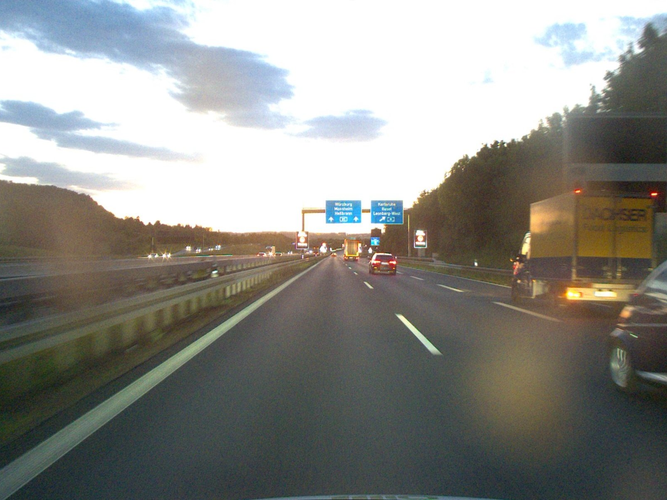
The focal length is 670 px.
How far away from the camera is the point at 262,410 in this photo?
6.34 metres

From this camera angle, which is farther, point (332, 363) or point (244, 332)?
point (244, 332)

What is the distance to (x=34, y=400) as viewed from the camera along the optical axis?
23.1 ft

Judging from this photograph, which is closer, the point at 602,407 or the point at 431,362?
the point at 602,407

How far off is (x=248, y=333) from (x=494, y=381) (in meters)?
5.46

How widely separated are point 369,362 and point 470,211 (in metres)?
62.1

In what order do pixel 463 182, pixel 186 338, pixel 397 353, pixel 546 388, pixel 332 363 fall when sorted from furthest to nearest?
pixel 463 182, pixel 186 338, pixel 397 353, pixel 332 363, pixel 546 388

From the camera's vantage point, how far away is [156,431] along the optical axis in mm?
5752

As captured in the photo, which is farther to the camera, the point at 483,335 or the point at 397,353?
the point at 483,335

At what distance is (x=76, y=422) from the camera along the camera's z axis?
19.2ft

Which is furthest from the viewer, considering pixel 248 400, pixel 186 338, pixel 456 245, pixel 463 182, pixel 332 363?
pixel 456 245

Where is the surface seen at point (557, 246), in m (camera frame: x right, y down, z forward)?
(5.86, -0.10, 17.46)

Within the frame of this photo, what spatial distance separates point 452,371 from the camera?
862cm

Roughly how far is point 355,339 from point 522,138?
66.3 meters

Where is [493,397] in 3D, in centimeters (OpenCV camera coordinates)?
(168, 147, 701)

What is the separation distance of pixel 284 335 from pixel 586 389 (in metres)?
5.84

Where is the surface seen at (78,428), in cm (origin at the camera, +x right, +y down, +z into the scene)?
(-215, 143, 575)

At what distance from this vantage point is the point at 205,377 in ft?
26.5

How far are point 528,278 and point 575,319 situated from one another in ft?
15.0

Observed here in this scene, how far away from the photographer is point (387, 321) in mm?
14566

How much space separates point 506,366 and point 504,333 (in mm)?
3576

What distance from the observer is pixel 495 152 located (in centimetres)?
7877

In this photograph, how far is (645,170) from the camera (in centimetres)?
3031
